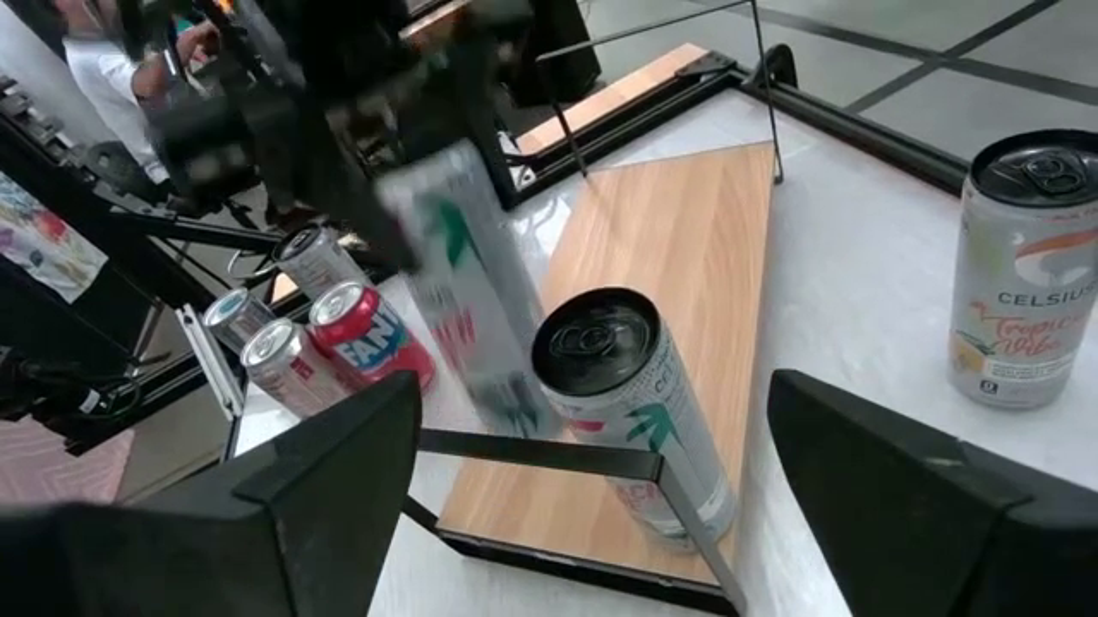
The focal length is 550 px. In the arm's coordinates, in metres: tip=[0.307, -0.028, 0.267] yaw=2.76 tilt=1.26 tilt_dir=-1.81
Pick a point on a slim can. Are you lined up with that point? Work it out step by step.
Slim can: at (458, 281)
Going straight down, the gripper lands: below the image
Error right in the image ≈ -0.071 m
Error up in the image ≈ 0.119 m
Image right, in the arm's axes = (cos(yaw), sin(yaw)) = (cos(2.76), sin(2.76)) = (-0.928, 0.372)
Image up, in the arm's axes = (-sin(yaw), cos(yaw)) = (-0.372, -0.928)
Move = error right × image right + error up × image up = -0.071 × (-0.928, 0.372) + 0.119 × (-0.372, -0.928) = (0.022, -0.137) m
Goal = tip + move = (0.307, -0.028) + (0.022, -0.137) = (0.329, -0.165) m
Length of the move = √(0.022² + (-0.137)²) = 0.139 m
Lined up (within 0.02 m)? 0.139 ≥ 0.02, so no
